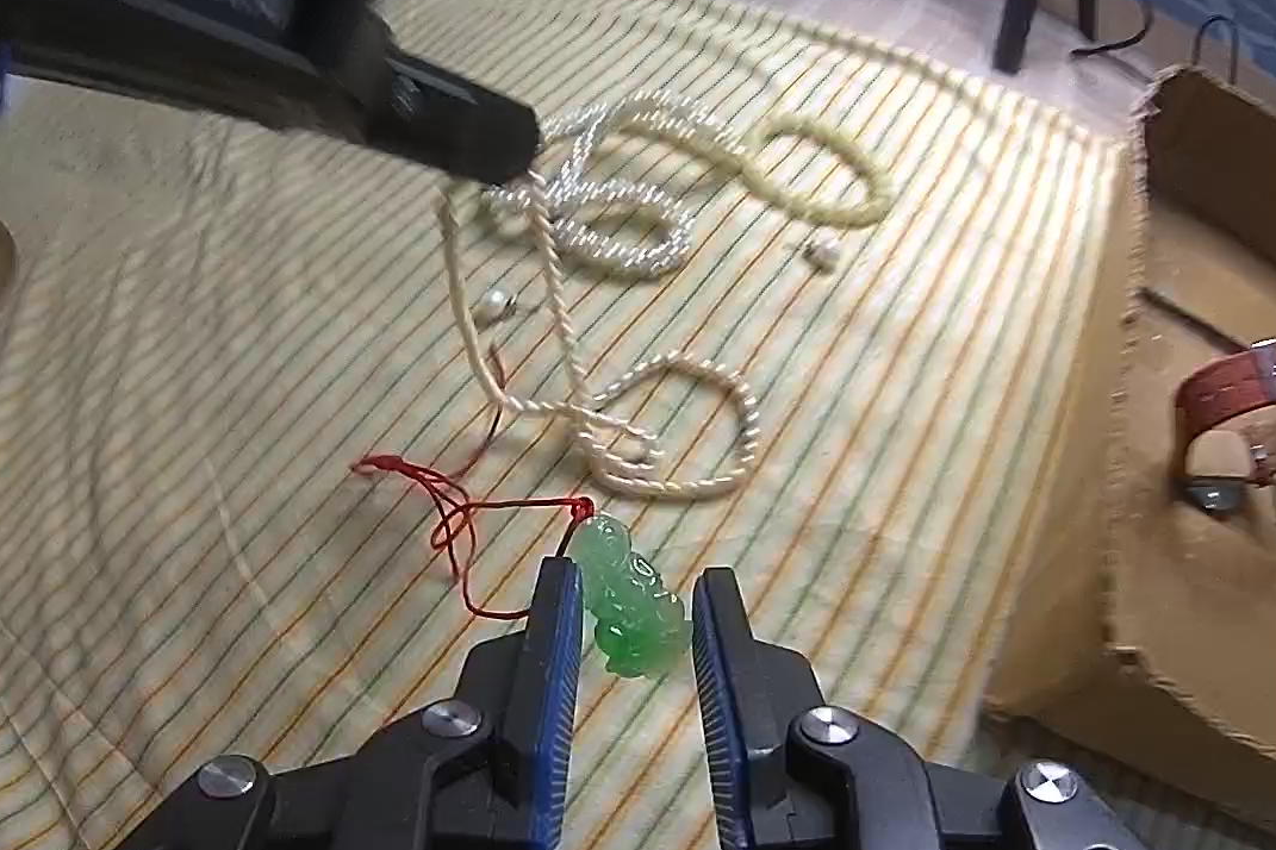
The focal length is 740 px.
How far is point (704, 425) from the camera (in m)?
0.201
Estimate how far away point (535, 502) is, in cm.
19.0
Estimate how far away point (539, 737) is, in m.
0.077
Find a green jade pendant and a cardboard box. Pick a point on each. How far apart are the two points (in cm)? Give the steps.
Green jade pendant: pixel (643, 630), depth ≈ 13.1 cm
Cardboard box: pixel (1172, 641), depth ≈ 15.0 cm
Difference across the image ≈ 14.7 cm
Depth difference = 15.0 - 13.1 = 1.9 cm
Straight-line distance = √(difference across the image² + depth difference²) = √(14.7² + 1.9²) = 14.8 cm
